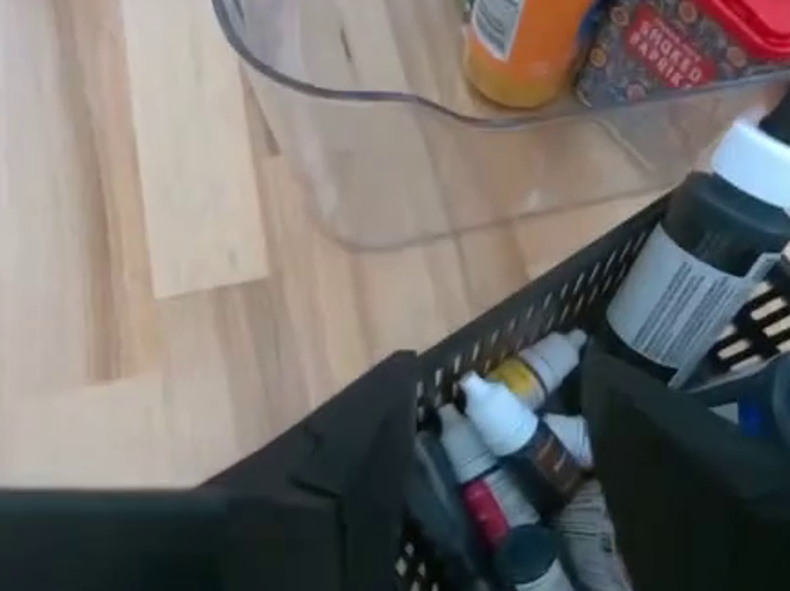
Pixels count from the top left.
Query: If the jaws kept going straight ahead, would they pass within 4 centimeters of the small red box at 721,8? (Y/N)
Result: N
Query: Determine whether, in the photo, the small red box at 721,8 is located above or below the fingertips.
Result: above
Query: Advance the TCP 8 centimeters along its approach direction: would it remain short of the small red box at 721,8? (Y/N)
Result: Y
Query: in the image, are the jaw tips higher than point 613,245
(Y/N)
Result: N
